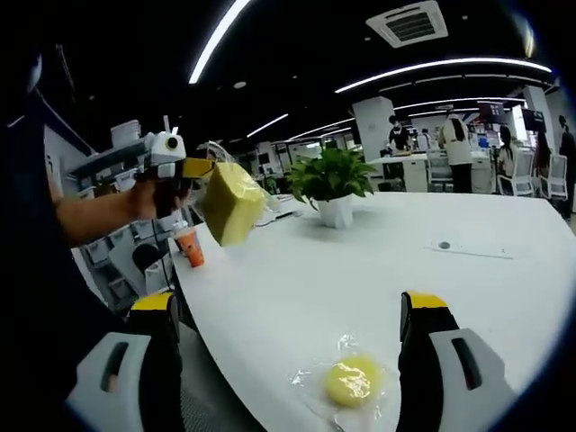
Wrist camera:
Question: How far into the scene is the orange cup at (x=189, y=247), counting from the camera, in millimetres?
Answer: 682 mm

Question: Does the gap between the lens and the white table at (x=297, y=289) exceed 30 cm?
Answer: yes

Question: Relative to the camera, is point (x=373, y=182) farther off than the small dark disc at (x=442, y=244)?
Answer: yes

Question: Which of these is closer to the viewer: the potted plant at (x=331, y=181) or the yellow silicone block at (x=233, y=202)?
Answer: the yellow silicone block

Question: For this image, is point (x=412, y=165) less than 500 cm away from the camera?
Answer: yes

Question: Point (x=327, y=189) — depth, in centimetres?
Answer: 70.9 cm

